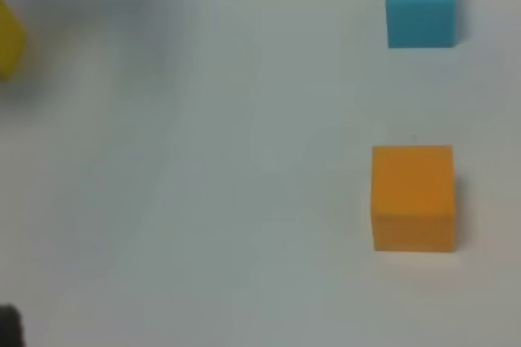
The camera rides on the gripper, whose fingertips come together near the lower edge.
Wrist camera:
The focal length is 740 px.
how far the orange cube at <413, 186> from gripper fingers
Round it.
25 centimeters
